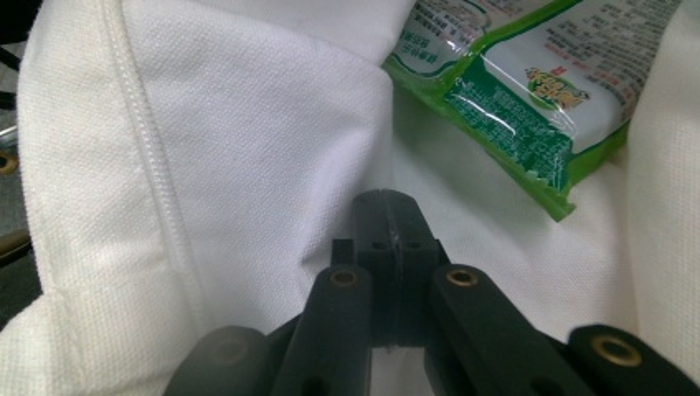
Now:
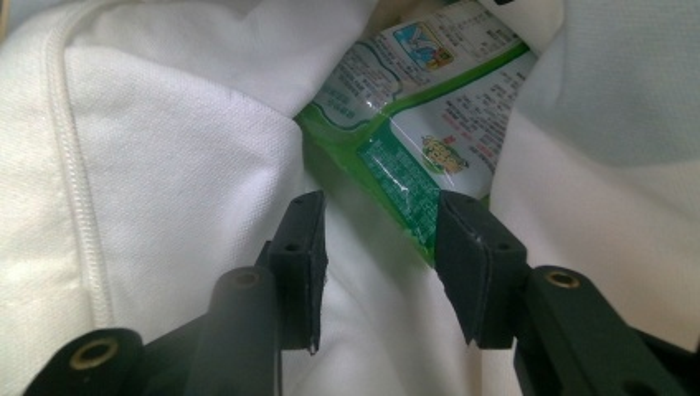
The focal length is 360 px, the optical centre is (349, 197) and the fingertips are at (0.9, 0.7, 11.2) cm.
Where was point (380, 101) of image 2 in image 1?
[468, 36]
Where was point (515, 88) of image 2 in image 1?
[634, 4]
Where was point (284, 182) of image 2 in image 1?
[378, 143]
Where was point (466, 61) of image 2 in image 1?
out of view
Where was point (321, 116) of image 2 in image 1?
[399, 64]
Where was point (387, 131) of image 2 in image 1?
[479, 69]
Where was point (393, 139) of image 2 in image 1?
[489, 77]
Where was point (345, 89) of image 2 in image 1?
[424, 30]
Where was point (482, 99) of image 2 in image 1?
[592, 22]
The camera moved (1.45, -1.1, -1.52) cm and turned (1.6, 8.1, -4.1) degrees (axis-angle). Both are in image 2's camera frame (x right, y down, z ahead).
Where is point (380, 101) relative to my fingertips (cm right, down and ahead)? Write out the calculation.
Same point in image 1: (468, 36)
Lens distortion: small
With the camera's turn undone = (468, 36) rotated by (-1.6, -8.1, 4.1) degrees = (423, 60)
Parallax in x = 423 − 380 = 43 px
Pixels from centre = 423 − 349 = 74 px
Depth = (focal length × move right − pixels from centre × move ahead) ÷ parallax = (360 × 1.45 − 74 × (-1.52)) ÷ 43 = (522 − (-112.48)) ÷ 43 = 634.48 ÷ 43 = 14.8 cm
Right of the camera = (x − centre x) × depth ÷ focal length = (380 − 349) × 14.8 ÷ 360 = 1.3 cm
Down from the camera = (y − centre y) × depth ÷ focal length = (101 − 197) × 14.8 ÷ 360 = -3.9 cm
From the fingertips = (right, down, depth) − fingertips = (1.3, -3.9, 14.8) − (0.9, 0.7, 11.2) = (0.4, -4.6, 3.6) cm
Between the fingers? no
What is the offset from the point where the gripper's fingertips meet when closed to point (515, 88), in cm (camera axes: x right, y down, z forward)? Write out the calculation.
Same point in image 1: (634, 4)
Lens distortion: small
With the camera's turn undone = (634, 4) rotated by (-1.6, -8.1, 4.1) degrees = (567, 51)
Parallax in x = 567 − 515 = 52 px
Pixels from centre = 567 − 349 = 218 px
Depth = (focal length × move right − pixels from centre × move ahead) ÷ parallax = (360 × 1.45 − 218 × (-1.52)) ÷ 52 = (522 − (-331.36)) ÷ 52 = 853.36 ÷ 52 = 16.4 cm
Right of the camera = (x − centre x) × depth ÷ focal length = (515 − 349) × 16.4 ÷ 360 = 7.6 cm
Down from the camera = (y − centre y) × depth ÷ focal length = (88 − 197) × 16.4 ÷ 360 = -5.0 cm
From the fingertips = (right, down, depth) − fingertips = (7.6, -5.0, 16.4) − (0.9, 0.7, 11.2) = (6.7, -5.7, 5.2) cm
Between the fingers? no
